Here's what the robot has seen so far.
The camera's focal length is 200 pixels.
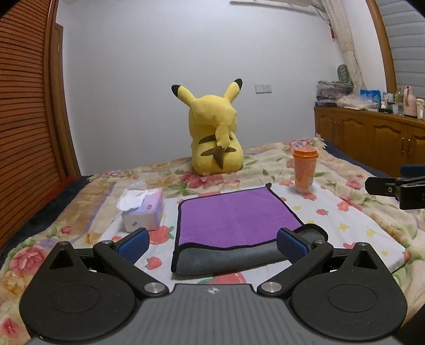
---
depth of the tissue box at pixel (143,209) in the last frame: 46 centimetres
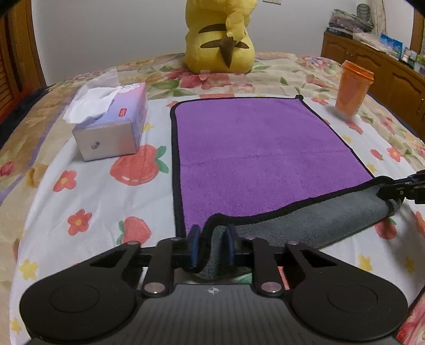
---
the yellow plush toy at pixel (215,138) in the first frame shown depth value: 82 centimetres
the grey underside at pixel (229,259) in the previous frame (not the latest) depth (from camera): 33 centimetres
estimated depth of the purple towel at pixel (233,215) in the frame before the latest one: 50 centimetres
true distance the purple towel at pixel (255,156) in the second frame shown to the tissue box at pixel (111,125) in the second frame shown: 19 centimetres
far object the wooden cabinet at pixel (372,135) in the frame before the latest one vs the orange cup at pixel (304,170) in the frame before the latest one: The wooden cabinet
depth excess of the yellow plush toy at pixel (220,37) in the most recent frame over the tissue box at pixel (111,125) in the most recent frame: 25 centimetres
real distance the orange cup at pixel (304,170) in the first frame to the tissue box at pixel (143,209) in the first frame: 46 centimetres
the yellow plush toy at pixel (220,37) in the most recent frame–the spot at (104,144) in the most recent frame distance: 47 centimetres
